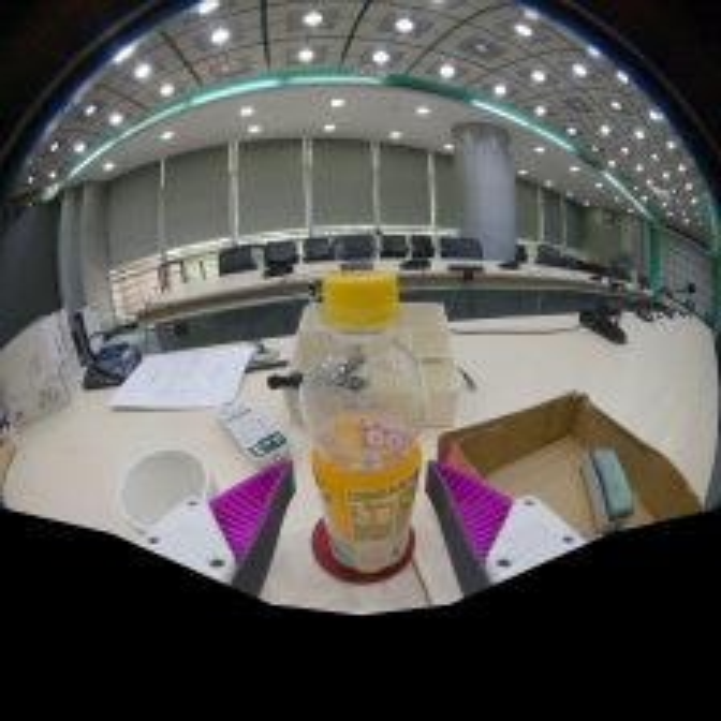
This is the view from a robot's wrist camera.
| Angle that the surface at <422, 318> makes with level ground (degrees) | 47 deg |
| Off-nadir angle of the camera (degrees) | 65 deg |
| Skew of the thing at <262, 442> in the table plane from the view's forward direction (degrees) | 46 deg |
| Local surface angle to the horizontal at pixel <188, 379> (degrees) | 2 deg |
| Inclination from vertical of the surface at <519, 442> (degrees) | 7 deg |
